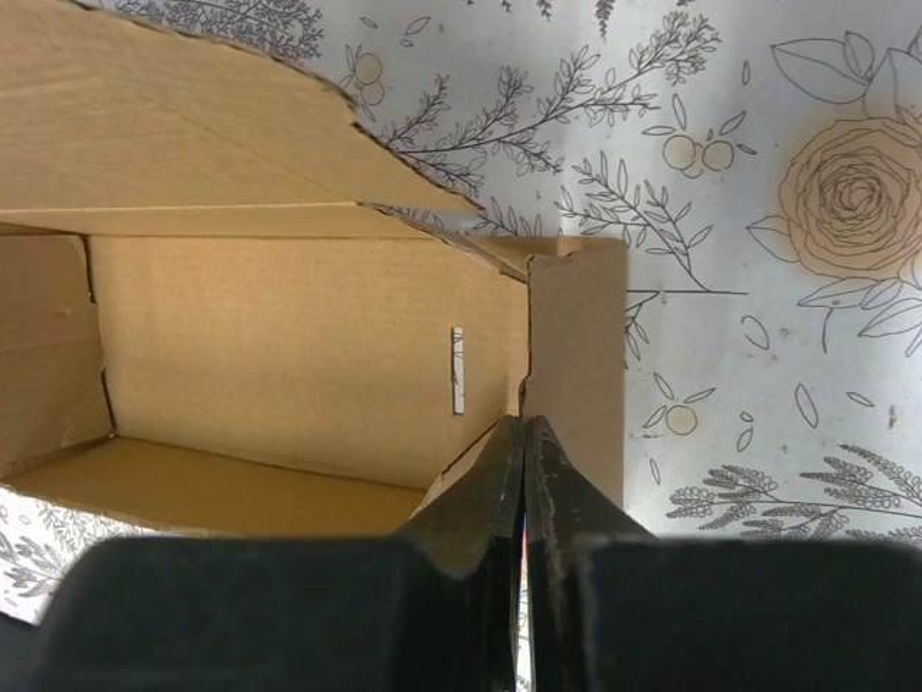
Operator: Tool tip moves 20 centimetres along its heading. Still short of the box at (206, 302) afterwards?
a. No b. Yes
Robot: a
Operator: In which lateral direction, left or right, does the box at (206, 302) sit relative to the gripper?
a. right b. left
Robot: b
